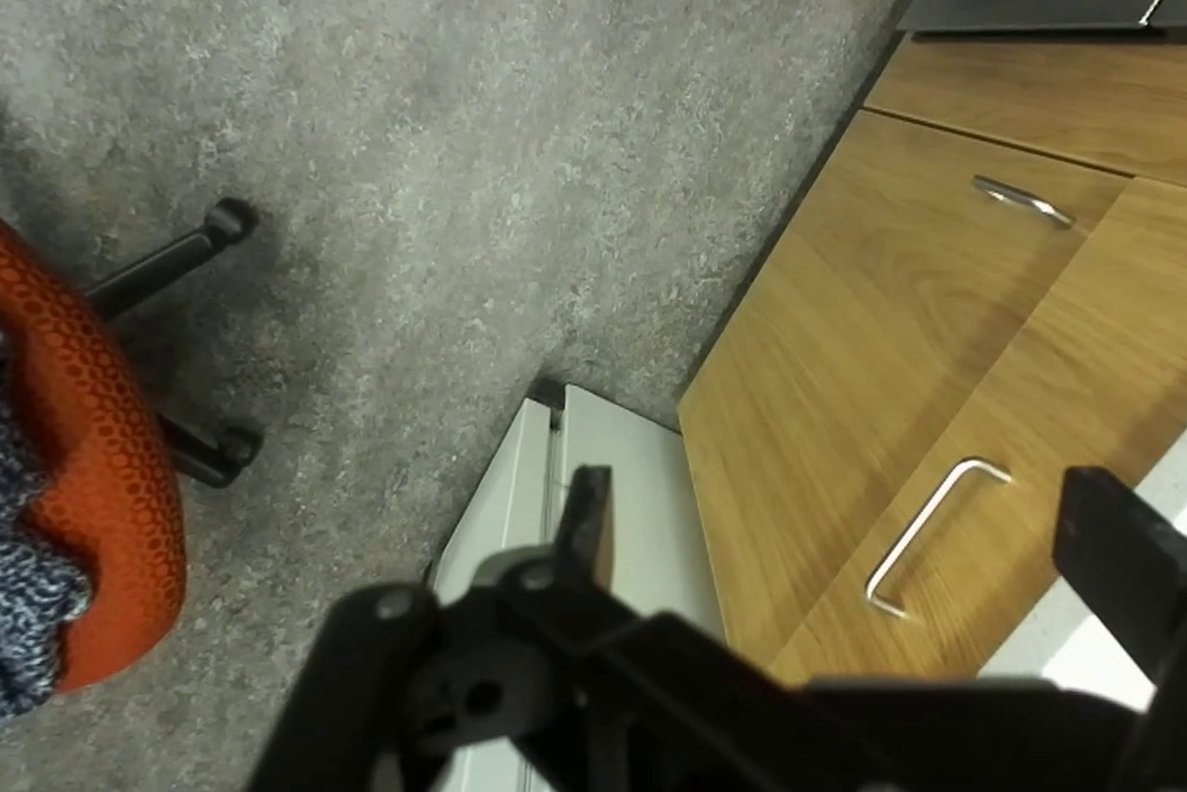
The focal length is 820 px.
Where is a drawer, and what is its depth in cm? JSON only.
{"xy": [909, 270], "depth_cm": 69.4}
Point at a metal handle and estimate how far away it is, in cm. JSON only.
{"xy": [1014, 197], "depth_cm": 54.5}
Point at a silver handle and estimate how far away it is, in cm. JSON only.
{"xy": [975, 464], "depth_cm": 46.8}
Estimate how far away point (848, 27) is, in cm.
107.9
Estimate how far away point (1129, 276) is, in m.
0.439
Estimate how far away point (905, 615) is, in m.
0.483
